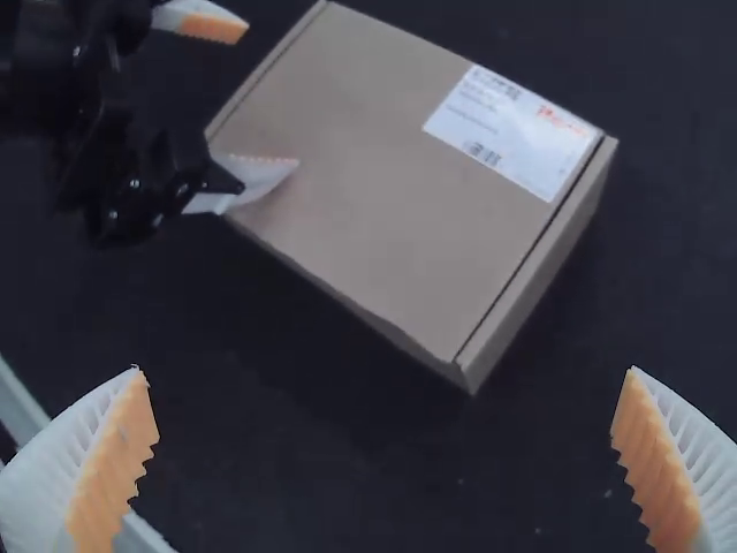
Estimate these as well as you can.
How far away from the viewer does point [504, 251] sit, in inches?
10.3
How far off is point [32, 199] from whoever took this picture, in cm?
44.4
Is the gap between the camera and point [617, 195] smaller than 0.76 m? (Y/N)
Y.
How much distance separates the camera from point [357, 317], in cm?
36.2
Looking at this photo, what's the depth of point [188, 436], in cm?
35.9
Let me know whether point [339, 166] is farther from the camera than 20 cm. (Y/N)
Y.
